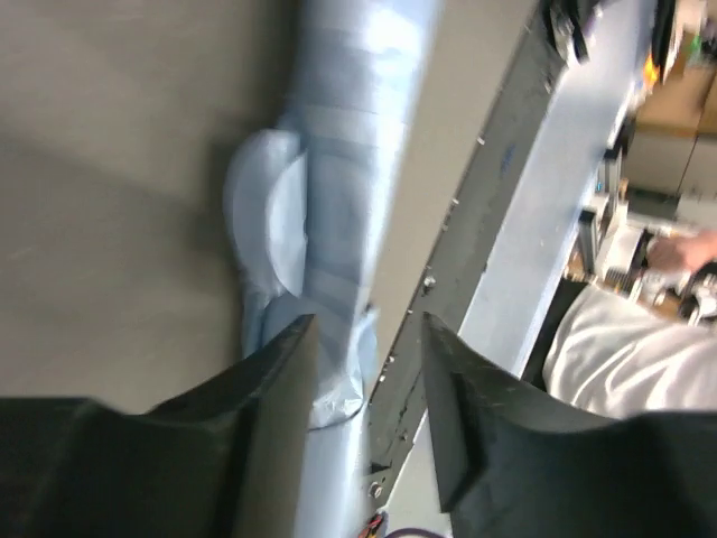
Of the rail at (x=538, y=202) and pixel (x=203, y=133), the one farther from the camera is the rail at (x=538, y=202).
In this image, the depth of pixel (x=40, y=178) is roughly 118 millimeters.
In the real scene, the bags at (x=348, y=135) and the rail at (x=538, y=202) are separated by 433 millimeters, point to point.
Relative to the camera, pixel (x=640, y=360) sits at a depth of 883 millimeters.
